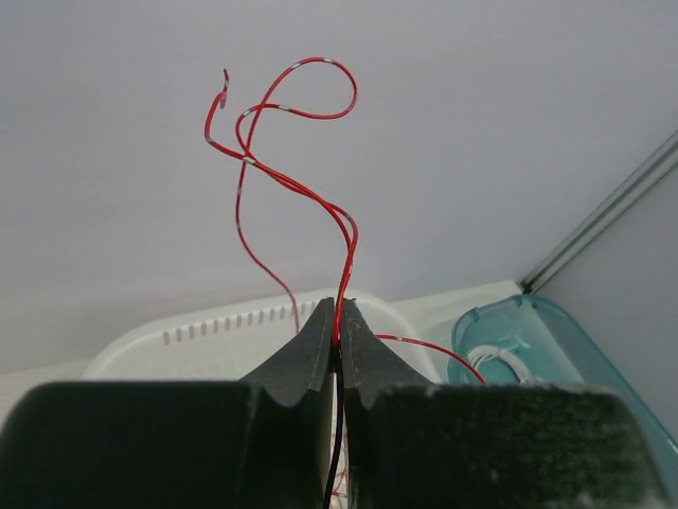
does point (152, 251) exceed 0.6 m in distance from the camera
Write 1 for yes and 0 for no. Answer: 0
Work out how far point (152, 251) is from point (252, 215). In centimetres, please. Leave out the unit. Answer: 9.9
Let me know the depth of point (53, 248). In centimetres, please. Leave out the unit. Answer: 34.0
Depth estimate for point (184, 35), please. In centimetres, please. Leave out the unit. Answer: 25.1
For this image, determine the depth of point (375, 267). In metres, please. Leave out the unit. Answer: 0.568
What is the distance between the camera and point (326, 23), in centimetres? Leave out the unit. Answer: 27.8
